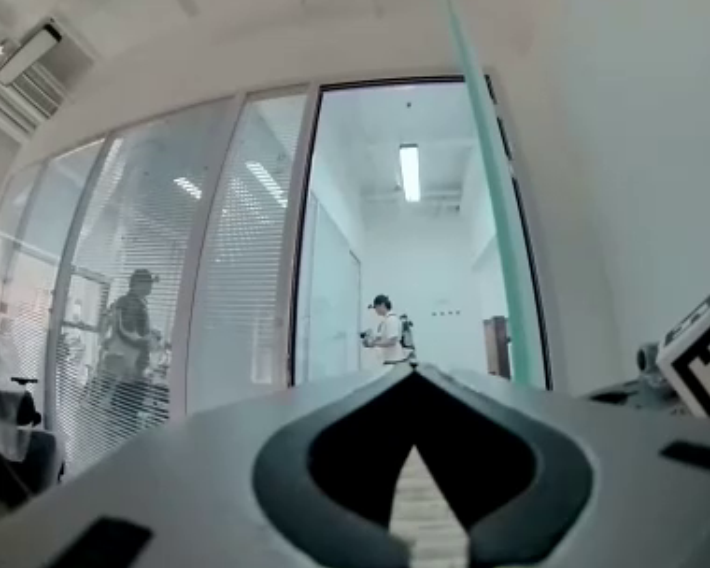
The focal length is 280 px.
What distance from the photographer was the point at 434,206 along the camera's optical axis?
4690 mm

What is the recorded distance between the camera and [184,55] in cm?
163.2

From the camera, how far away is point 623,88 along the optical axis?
48.9cm

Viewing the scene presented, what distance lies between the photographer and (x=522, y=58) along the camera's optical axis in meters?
1.023

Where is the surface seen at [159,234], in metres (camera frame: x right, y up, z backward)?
(-0.956, 0.200, -1.282)

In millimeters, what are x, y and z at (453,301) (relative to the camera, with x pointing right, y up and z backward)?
(1541, -317, -4352)

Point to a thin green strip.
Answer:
[507, 236]

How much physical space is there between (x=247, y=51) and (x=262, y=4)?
72.2 centimetres

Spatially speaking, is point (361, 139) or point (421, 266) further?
point (421, 266)

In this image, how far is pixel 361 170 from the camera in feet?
13.644

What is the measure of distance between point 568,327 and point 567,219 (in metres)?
0.415

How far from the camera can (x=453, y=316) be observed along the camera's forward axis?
431.9 centimetres

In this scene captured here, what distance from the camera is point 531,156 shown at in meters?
0.935

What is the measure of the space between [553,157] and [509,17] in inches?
46.05

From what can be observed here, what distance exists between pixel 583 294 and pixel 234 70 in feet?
7.183

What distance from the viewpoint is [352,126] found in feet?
10.482

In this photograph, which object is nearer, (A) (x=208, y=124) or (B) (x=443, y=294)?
(A) (x=208, y=124)

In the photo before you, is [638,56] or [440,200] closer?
[638,56]
